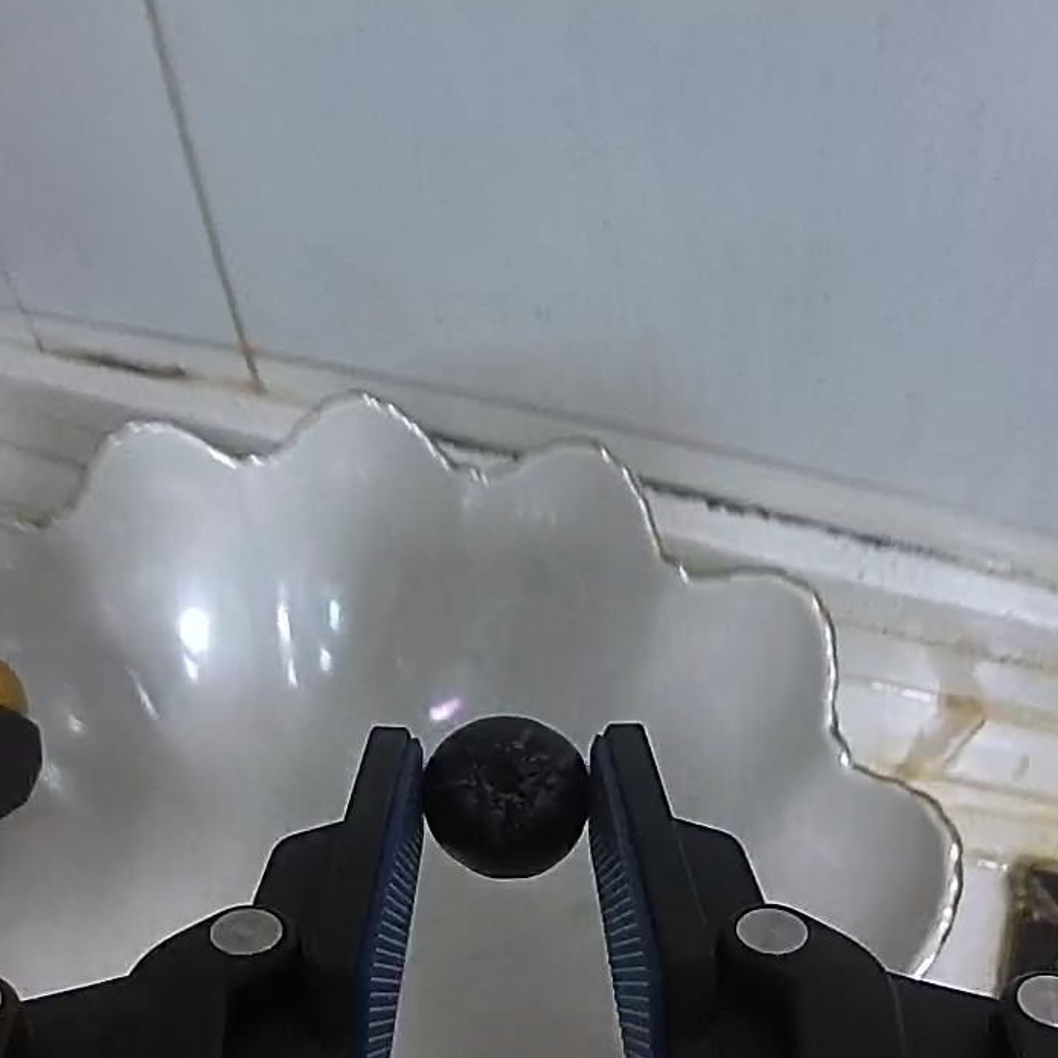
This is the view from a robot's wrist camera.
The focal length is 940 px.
<question>Estimate depth: the dark round fruit. I need it in centimetres.</question>
<answer>11.4 cm</answer>
<question>the dark round fruit how wide
I need it in centimetres.</question>
<answer>2.1 cm</answer>
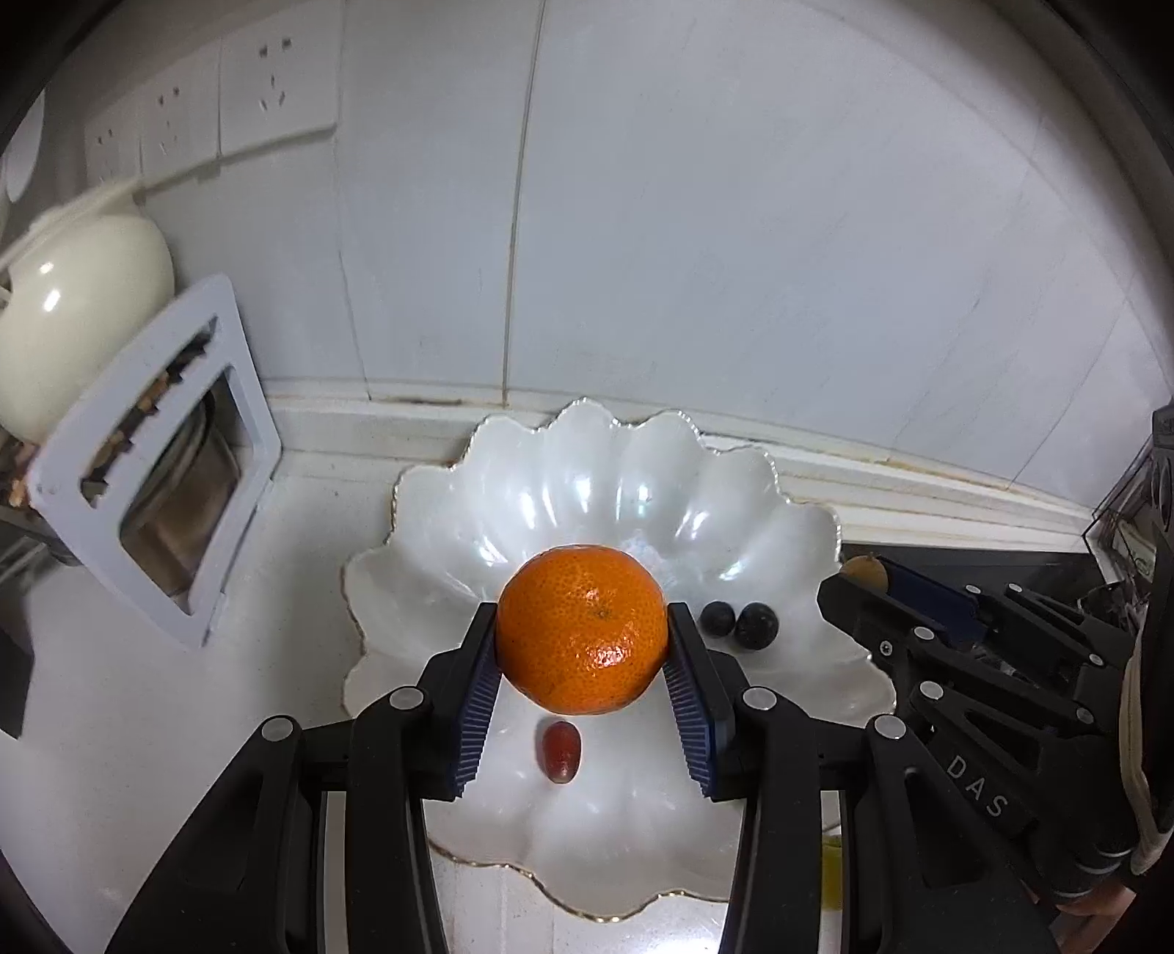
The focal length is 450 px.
<question>Estimate depth: the white scalloped bowl. I need it in centimetres.</question>
<answer>16.5 cm</answer>
<question>the mandarin how wide
I need it in centimetres.</question>
<answer>4.0 cm</answer>
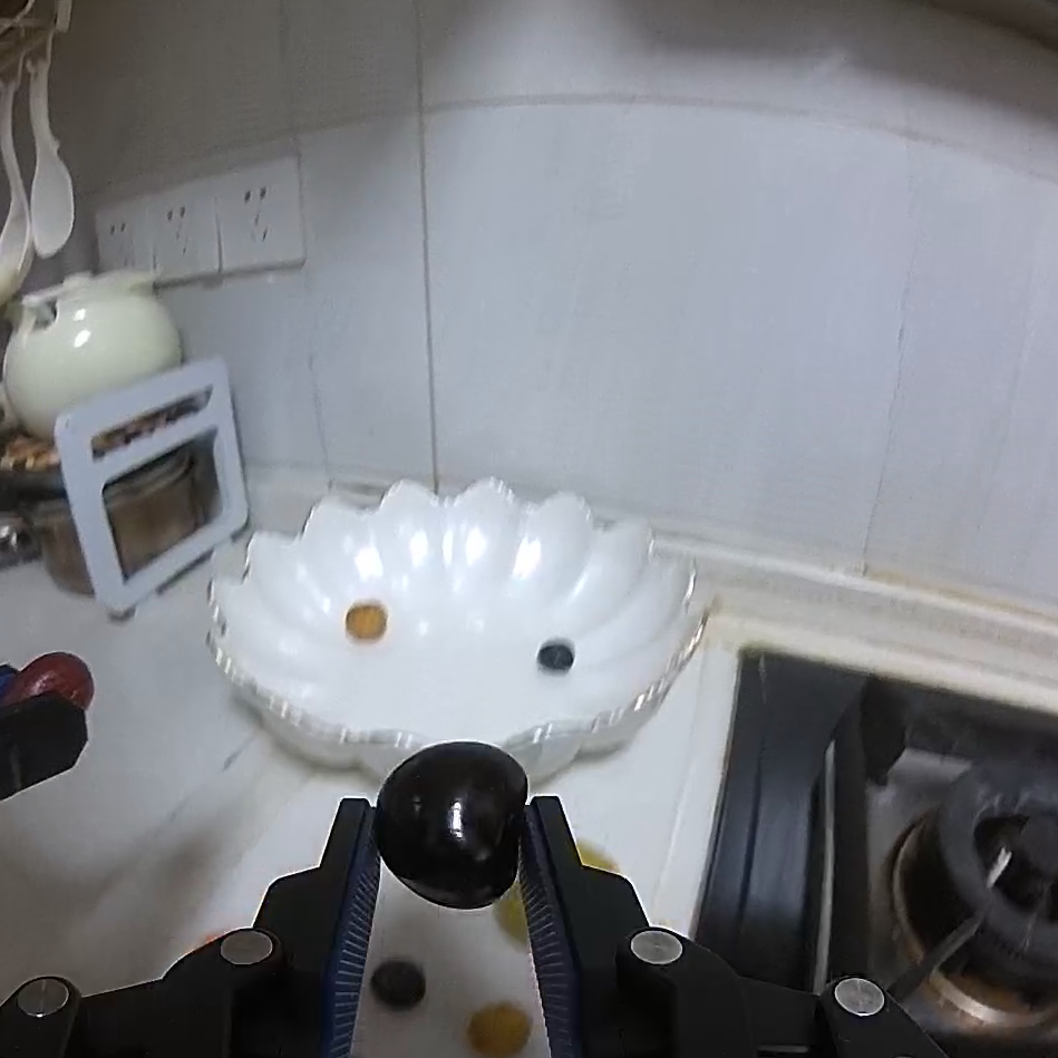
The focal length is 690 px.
<question>Estimate depth: the dark cherry located at 453,803. I need it in centimetres.</question>
<answer>11.1 cm</answer>
<question>the dark cherry located at 453,803 how wide
I need it in centimetres.</question>
<answer>2.5 cm</answer>
